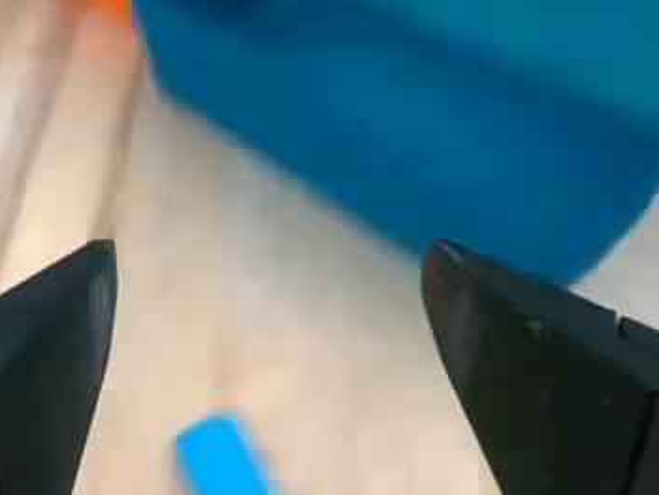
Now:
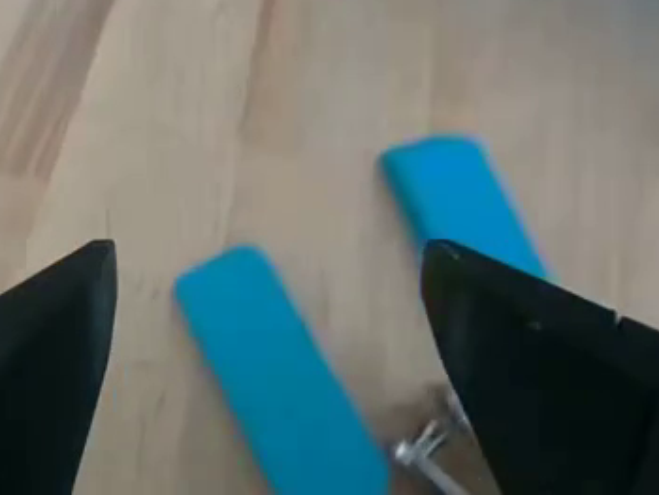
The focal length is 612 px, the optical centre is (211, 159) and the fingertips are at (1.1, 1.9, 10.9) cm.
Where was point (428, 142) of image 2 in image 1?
[204, 422]
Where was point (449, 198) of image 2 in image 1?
[214, 468]
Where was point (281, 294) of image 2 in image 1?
out of view
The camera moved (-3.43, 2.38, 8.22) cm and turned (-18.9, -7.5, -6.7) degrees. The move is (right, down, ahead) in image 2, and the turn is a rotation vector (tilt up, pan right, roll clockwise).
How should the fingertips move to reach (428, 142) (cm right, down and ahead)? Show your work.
Same point in image 1: (204, 422)
Lens distortion: small
Corrected for the turn = (204, 422) rotated by (18.9, 7.5, 6.7) degrees = (265, 209)
Parallax in x = 265 − 428 = -163 px
Pixels from centre = 265 − 211 = 54 px
Depth = (focal length × move right − pixels from centre × move ahead) ÷ parallax = (612 × (-3.43) − 54 × 8.22) ÷ (-163) = (-2099.16 − 443.88) ÷ (-163) = -2543.04 ÷ (-163) = 15.6 cm
Right of the camera = (x − centre x) × depth ÷ focal length = (428 − 211) × 15.6 ÷ 612 = 5.5 cm
Down from the camera = (y − centre y) × depth ÷ focal length = (142 − 159) × 15.6 ÷ 612 = -0.4 cm
From the fingertips = (right, down, depth) − fingertips = (5.5, -0.4, 15.6) − (1.1, 1.9, 10.9) = (4.4, -2.3, 4.7) cm
Would the fingertips close on that exact spot? no
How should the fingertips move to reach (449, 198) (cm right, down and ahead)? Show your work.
Same point in image 1: (214, 468)
Lens distortion: small
Corrected for the turn = (214, 468) rotated by (18.9, 7.5, 6.7) degrees = (269, 248)
Parallax in x = 269 − 449 = -180 px
Pixels from centre = 269 − 211 = 58 px
Depth = (focal length × move right − pixels from centre × move ahead) ÷ parallax = (612 × (-3.43) − 58 × 8.22) ÷ (-180) = (-2099.16 − 476.76) ÷ (-180) = -2575.92 ÷ (-180) = 14.3 cm
Right of the camera = (x − centre x) × depth ÷ focal length = (449 − 211) × 14.3 ÷ 612 = 5.6 cm
Down from the camera = (y − centre y) × depth ÷ focal length = (198 − 159) × 14.3 ÷ 612 = 0.9 cm
From the fingertips = (right, down, depth) − fingertips = (5.6, 0.9, 14.3) − (1.1, 1.9, 10.9) = (4.5, -1.0, 3.4) cm
Would the fingertips close on that exact spot? no
